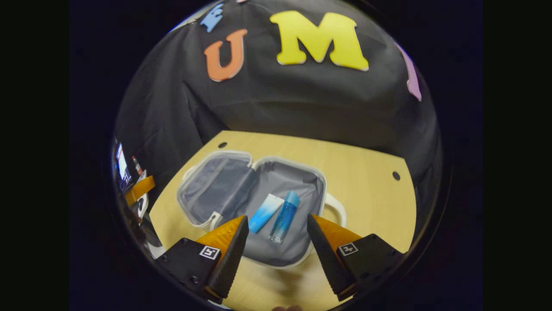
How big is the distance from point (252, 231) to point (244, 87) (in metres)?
0.698

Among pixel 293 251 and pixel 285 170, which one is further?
pixel 285 170

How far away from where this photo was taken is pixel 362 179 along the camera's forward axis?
0.363 meters

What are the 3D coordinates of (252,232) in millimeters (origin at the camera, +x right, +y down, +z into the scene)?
(-63, 207, 277)

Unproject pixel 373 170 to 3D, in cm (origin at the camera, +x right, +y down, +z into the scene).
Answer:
(33.5, 5.1, 38.3)

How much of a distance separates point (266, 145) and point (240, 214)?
37.1 centimetres

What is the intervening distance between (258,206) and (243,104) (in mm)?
599

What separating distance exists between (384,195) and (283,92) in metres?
0.590

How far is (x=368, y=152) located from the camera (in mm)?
461

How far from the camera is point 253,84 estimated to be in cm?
56.2

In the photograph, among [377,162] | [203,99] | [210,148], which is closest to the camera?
[377,162]

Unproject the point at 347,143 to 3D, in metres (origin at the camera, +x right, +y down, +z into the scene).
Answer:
(0.317, -0.074, 0.551)

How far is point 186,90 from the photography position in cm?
74.3

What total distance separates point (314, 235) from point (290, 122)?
1.904ft

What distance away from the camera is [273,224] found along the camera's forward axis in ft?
0.944

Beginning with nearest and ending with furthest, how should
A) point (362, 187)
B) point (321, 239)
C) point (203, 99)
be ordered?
point (321, 239) < point (362, 187) < point (203, 99)

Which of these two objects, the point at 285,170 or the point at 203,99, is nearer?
the point at 285,170

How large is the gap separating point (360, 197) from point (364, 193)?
0.022 metres

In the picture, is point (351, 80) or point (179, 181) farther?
point (179, 181)

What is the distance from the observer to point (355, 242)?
0.216 feet

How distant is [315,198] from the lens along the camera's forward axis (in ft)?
1.026

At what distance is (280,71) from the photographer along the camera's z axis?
462mm

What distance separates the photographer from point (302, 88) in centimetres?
47.3
